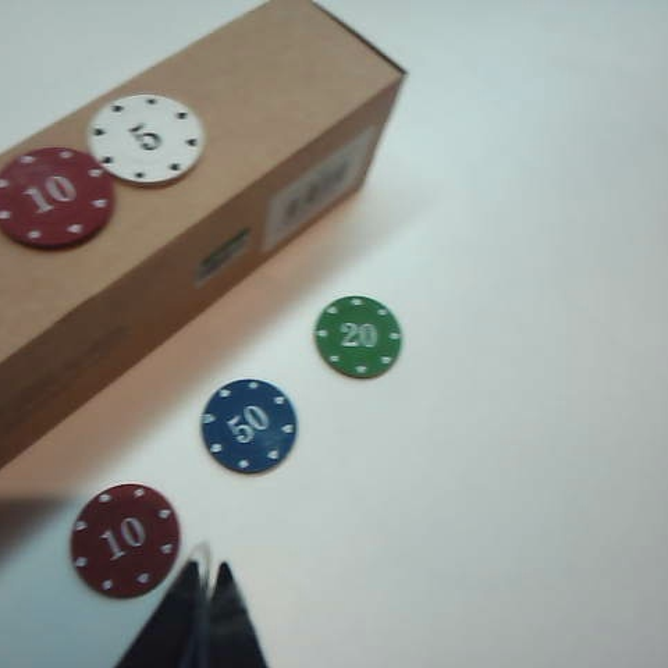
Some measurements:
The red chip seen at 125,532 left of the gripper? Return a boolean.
true
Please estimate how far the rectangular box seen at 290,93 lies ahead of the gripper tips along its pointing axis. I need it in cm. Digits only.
18.6
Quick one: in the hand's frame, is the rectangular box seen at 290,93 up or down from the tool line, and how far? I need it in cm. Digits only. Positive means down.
-4.4
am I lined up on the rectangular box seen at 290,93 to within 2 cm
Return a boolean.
false
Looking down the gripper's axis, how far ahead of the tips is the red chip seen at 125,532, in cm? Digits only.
10.0
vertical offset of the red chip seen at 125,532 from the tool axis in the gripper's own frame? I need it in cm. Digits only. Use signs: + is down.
9.3
